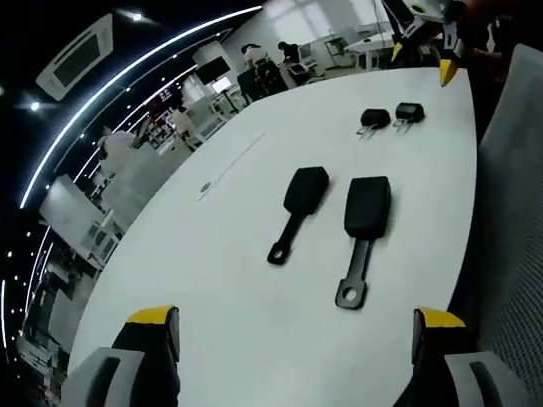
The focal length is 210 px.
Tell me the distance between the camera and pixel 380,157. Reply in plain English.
From where the picture was taken, pixel 380,157 is about 28.8 centimetres away.
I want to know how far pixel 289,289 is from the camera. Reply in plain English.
The picture puts pixel 289,289 at a depth of 23.2 centimetres.
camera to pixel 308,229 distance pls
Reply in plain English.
In this image, the depth of pixel 308,229 is roughly 27.6 centimetres.
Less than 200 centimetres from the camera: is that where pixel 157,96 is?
no
